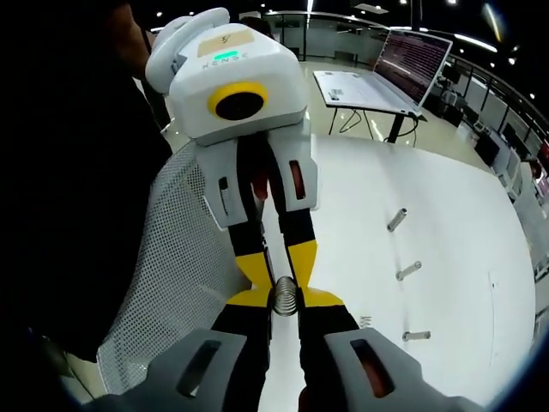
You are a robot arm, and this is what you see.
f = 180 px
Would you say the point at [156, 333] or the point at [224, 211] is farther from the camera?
the point at [156, 333]
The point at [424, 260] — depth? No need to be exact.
approximately 253 millimeters
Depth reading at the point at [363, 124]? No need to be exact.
approximately 2174 millimeters
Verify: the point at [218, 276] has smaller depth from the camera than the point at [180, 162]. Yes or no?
no
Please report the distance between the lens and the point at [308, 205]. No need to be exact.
approximately 120 millimeters
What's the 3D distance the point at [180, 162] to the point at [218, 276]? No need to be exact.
approximately 176 millimeters
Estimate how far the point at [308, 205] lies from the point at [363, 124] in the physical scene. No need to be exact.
approximately 2639 millimeters
